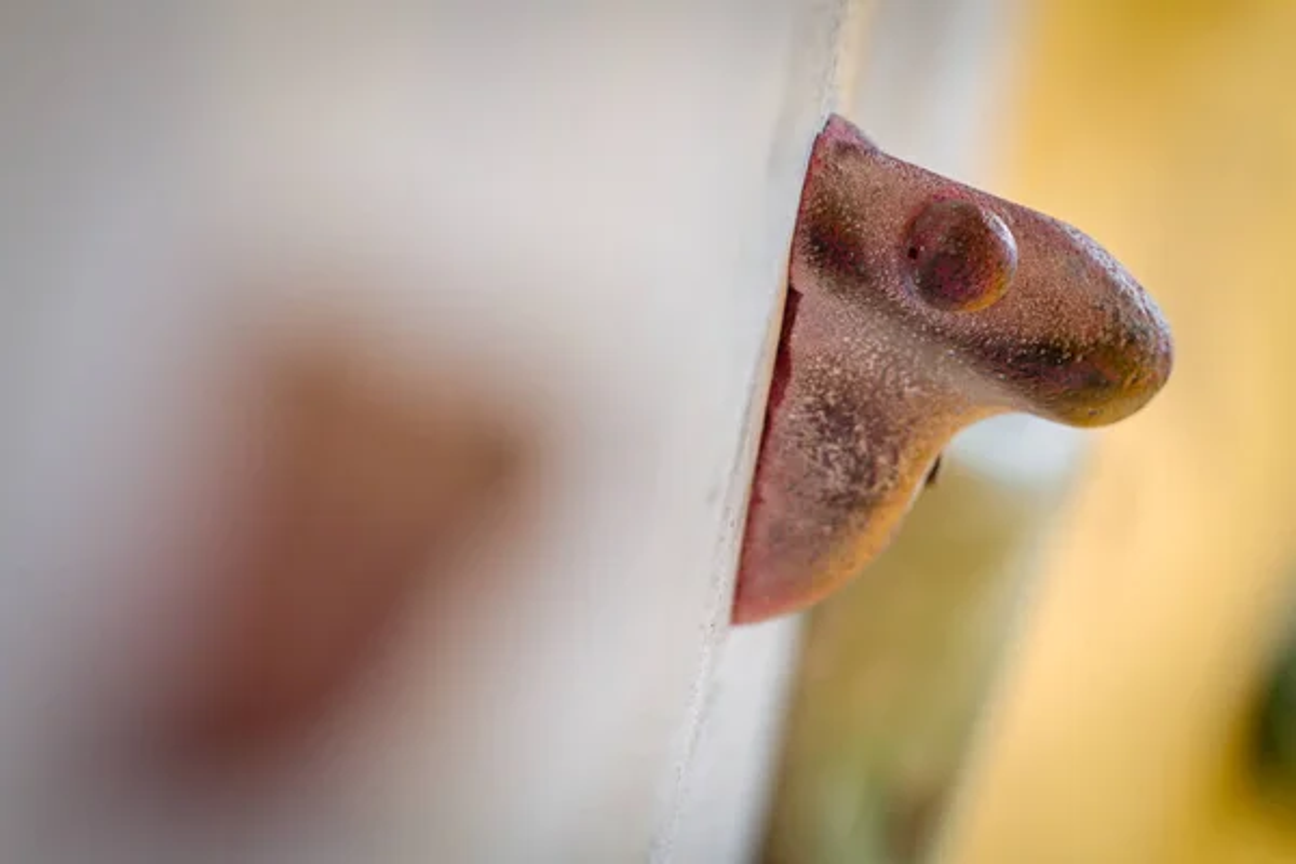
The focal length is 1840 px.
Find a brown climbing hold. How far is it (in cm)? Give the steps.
Location: (919, 355)
Opposite edges: (733, 614), (1048, 217)
Size in pixels = sqrt((1048 - 733)^2 + (614 - 217)^2) = 507 px
Actual size ≈ 11.0 cm
Distance = focal length * actual size / size in pixels = 1840 * 11.0 / 507 = 39.9 cm
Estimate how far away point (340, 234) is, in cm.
32.2
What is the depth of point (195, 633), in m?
0.328
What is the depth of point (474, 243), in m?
0.343
